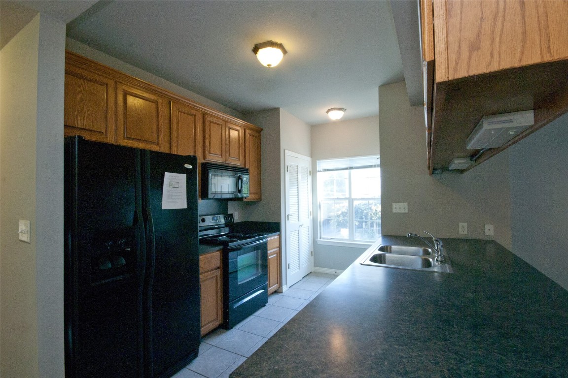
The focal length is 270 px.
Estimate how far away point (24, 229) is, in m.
1.47
